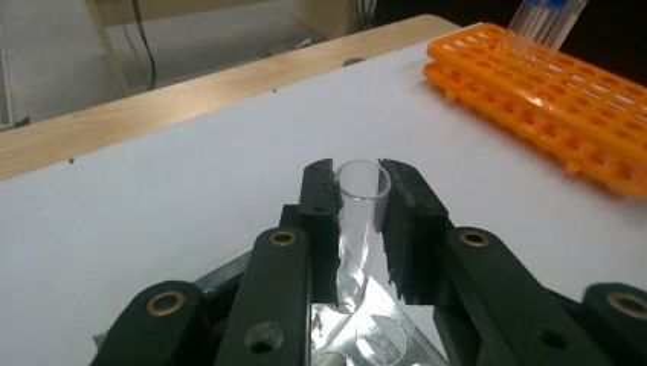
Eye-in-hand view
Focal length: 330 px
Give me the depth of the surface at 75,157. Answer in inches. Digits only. 11
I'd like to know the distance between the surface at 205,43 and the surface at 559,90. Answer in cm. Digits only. 189
